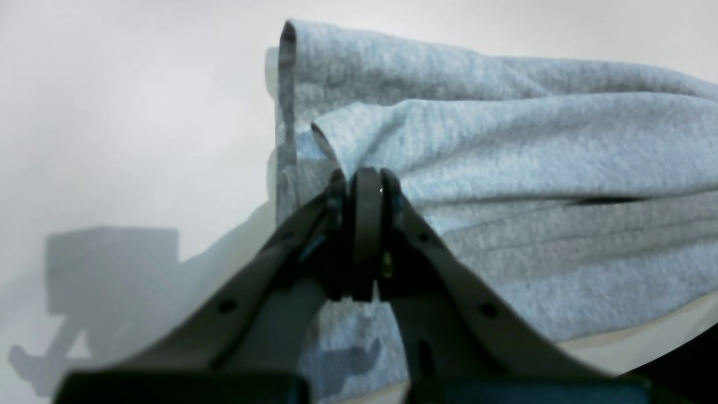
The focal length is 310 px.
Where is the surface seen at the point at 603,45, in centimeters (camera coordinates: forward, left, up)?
(22.0, -18.0, 11.5)

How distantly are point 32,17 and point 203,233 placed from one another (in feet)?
0.388

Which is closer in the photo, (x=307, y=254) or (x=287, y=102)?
(x=307, y=254)

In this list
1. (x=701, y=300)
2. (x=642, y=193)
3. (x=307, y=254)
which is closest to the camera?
(x=307, y=254)

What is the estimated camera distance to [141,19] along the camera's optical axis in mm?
144

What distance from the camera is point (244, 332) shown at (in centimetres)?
5.6

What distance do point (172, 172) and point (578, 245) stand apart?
0.249 m

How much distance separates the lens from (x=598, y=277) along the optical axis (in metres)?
0.220

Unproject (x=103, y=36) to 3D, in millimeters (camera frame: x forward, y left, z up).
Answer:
(141, 117, 76)

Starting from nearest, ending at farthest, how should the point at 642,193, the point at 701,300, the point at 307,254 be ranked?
the point at 307,254 → the point at 642,193 → the point at 701,300

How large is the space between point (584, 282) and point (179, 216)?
26.7 centimetres

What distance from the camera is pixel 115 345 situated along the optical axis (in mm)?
151

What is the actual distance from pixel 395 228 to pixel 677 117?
248 millimetres

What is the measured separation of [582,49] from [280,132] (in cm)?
22.0

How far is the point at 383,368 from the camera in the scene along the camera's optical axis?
0.557 feet

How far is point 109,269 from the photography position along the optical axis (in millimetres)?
149

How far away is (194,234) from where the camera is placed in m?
0.158

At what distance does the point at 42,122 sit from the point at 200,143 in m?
0.065

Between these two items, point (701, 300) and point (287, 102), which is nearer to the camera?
point (287, 102)

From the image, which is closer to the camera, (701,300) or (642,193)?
(642,193)

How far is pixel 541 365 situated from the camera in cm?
4.9

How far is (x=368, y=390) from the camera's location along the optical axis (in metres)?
0.170

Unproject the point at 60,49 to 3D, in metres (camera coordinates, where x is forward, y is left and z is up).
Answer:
(0.137, 0.133, 0.068)
